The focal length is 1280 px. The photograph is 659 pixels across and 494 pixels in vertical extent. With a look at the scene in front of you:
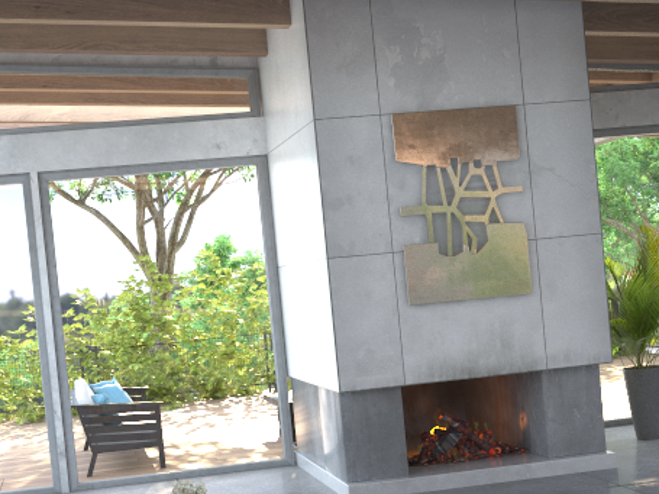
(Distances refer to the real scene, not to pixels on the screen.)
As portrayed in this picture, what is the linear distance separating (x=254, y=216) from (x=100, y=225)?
51.5 inches

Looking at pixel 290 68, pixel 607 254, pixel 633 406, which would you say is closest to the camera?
pixel 290 68

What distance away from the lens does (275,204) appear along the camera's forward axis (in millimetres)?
10844

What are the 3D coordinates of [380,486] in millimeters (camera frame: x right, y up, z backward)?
(358, -1685, -8984)

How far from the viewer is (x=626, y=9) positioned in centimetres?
1002

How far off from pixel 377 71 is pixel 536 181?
4.58 feet

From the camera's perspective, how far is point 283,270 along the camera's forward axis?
1078 centimetres

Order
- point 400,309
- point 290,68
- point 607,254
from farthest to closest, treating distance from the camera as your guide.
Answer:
point 607,254 → point 290,68 → point 400,309

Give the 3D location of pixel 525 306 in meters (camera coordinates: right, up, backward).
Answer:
(1.40, -0.43, -9.25)

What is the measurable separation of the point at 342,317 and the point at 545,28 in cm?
255

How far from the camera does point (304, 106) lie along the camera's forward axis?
30.4 ft

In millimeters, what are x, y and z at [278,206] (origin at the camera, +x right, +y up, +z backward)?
(-423, 334, -10713)

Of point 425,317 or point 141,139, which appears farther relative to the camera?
point 141,139

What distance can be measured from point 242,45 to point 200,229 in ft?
5.23

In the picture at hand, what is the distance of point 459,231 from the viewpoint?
9.15 m

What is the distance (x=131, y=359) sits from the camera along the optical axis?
1079cm

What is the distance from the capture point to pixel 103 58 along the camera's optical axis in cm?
1087

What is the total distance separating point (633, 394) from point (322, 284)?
10.0ft

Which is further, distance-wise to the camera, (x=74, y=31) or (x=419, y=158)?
(x=74, y=31)

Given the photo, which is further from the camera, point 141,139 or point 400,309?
point 141,139

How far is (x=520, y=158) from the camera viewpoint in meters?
9.29

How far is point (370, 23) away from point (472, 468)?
3244mm

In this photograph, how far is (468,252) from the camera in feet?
30.0
